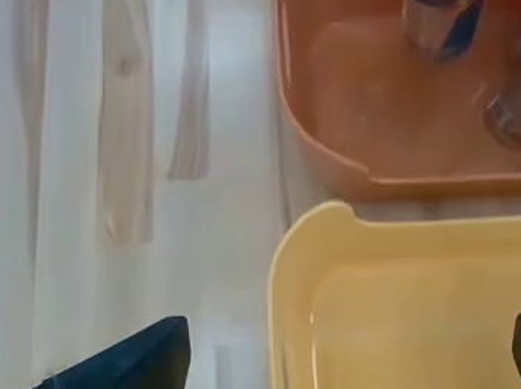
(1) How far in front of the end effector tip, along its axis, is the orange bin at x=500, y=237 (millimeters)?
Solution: 216 millimeters along the approach axis.
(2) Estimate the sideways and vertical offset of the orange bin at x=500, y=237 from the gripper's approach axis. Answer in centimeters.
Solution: Move the gripper 11.2 centimeters to the right and 4.5 centimeters down.
